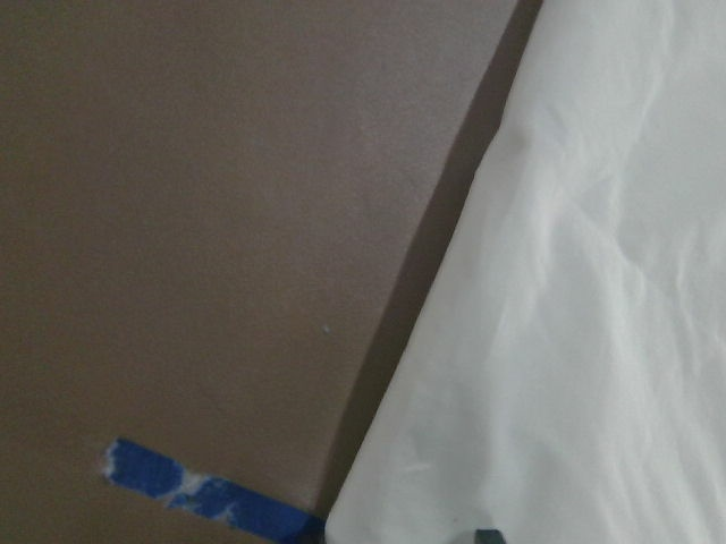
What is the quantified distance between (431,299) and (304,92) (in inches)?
2.88

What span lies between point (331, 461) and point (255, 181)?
0.083 m

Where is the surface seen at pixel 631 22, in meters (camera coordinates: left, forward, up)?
(-0.104, 0.203, 0.098)

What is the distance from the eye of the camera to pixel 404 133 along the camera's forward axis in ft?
0.545

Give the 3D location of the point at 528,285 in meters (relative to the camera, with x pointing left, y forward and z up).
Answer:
(-0.055, 0.177, -0.003)

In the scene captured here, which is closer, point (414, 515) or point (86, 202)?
point (86, 202)

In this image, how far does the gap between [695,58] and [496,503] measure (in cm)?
19.9

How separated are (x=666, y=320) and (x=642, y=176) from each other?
0.191 ft

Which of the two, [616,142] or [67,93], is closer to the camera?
[67,93]

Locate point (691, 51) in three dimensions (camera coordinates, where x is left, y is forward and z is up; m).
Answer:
(-0.138, 0.221, 0.094)

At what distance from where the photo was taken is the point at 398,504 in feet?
0.510

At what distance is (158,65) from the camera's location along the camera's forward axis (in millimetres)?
135

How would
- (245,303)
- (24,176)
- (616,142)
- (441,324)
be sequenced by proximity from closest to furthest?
(24,176)
(245,303)
(441,324)
(616,142)

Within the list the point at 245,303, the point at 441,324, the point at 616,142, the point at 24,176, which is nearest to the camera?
the point at 24,176

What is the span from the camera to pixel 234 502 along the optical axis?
5.52 inches

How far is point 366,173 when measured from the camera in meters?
0.160

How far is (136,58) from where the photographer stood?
133mm

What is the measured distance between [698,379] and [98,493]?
0.224 metres

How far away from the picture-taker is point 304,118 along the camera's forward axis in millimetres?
152

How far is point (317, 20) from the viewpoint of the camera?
15.5cm

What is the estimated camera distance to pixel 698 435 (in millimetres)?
219

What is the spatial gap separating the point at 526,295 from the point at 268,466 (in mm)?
98

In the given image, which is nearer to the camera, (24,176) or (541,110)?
(24,176)
